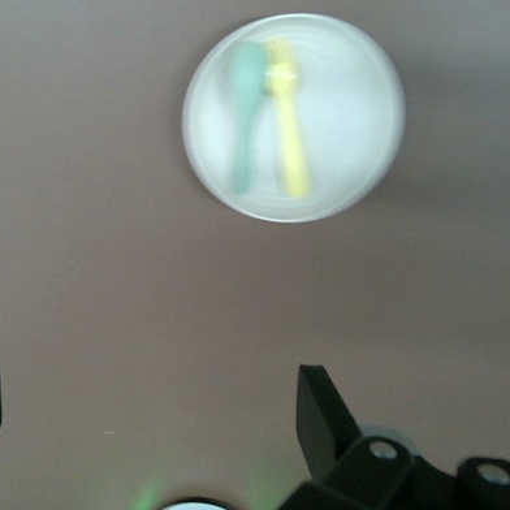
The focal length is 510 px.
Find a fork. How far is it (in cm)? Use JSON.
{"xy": [282, 70], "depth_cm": 47.7}
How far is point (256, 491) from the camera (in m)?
0.66
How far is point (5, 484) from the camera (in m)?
0.69
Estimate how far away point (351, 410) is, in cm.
60.1
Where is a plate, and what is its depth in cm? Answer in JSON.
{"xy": [349, 93], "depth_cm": 48.2}
